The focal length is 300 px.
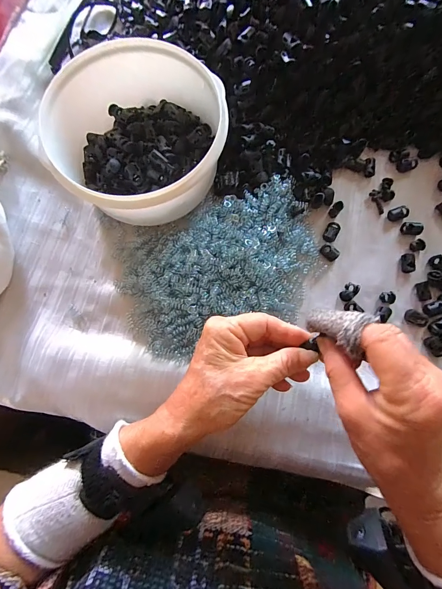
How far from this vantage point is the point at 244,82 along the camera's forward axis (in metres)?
0.302

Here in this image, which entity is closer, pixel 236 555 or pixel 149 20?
pixel 236 555

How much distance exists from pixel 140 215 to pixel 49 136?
0.100 meters

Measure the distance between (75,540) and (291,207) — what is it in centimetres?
34.4

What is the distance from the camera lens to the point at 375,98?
0.327 meters

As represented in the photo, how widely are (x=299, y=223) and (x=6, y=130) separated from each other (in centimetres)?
33.9

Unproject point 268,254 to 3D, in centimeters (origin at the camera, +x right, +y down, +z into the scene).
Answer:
(4.8, -4.0, 30.1)

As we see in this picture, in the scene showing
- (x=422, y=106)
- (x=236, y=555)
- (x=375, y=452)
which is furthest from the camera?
(x=422, y=106)

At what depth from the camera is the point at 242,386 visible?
20.9cm

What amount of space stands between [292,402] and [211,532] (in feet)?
0.437

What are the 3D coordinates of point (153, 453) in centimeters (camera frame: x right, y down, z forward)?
(-4.7, 11.0, 20.5)

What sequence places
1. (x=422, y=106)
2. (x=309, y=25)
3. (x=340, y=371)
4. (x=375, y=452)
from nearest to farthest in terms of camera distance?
(x=375, y=452)
(x=340, y=371)
(x=309, y=25)
(x=422, y=106)

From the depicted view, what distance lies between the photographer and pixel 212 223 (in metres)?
0.310

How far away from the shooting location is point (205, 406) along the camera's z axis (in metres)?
0.201

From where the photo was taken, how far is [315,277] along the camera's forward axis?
0.316 m

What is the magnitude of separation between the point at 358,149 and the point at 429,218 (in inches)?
4.42

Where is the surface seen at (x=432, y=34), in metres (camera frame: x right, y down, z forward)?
(0.216, -0.266, 0.303)

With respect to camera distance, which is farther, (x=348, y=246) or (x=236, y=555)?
(x=348, y=246)

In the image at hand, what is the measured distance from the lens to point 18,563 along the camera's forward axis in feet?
0.684

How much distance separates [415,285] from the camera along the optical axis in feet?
1.040

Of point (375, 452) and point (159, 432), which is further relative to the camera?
point (159, 432)

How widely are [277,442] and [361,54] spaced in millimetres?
400

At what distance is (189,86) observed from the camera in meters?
0.322
